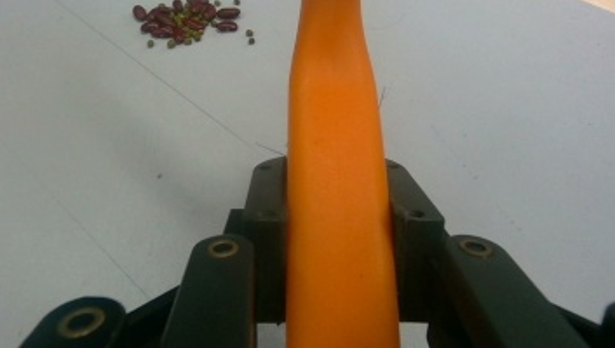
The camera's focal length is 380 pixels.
The orange plastic brush handle near x=342, y=176 — depth, in m?

The orange plastic brush handle near x=342, y=176 has a depth from the camera of 0.088 m.

Point x=82, y=225 — depth, in m?

Point x=82, y=225 has a depth from the camera of 0.184 m.

Point x=274, y=171 — depth, in m?

Point x=274, y=171 has a depth from the camera of 0.102 m.

Point x=574, y=110 — depth, in m?

Point x=574, y=110 has a depth from the camera of 0.254 m.

Point x=504, y=91 — depth, in m?

Point x=504, y=91 has a depth from the camera of 0.259 m.

